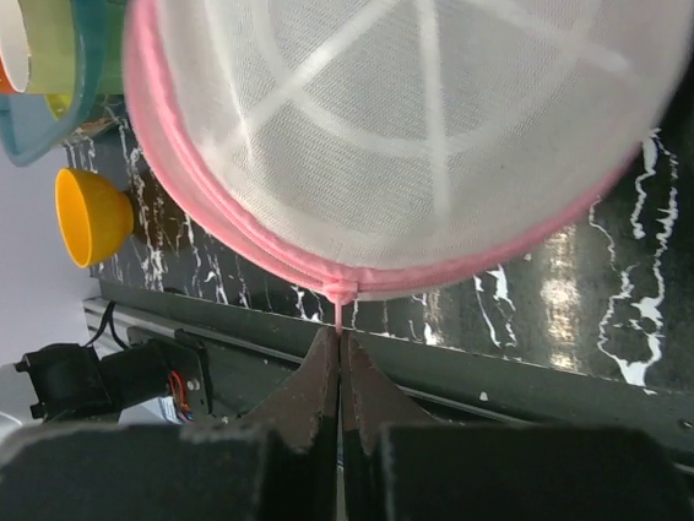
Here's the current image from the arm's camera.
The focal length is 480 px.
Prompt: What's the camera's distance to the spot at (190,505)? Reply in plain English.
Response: The range from the camera to the spot at (190,505) is 0.030 metres.

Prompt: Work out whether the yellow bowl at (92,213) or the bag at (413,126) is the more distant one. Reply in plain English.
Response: Depth comparison of the yellow bowl at (92,213) and the bag at (413,126): the farther is the yellow bowl.

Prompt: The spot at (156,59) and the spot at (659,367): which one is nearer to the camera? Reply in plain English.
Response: Measured from the camera, the closer of the spot at (156,59) and the spot at (659,367) is the spot at (156,59).

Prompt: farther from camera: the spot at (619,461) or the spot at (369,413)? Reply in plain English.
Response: Between the spot at (369,413) and the spot at (619,461), the one that lies farther from the camera is the spot at (369,413).

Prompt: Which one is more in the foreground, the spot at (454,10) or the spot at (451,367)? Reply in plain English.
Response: Between the spot at (454,10) and the spot at (451,367), the lens is nearest to the spot at (454,10).

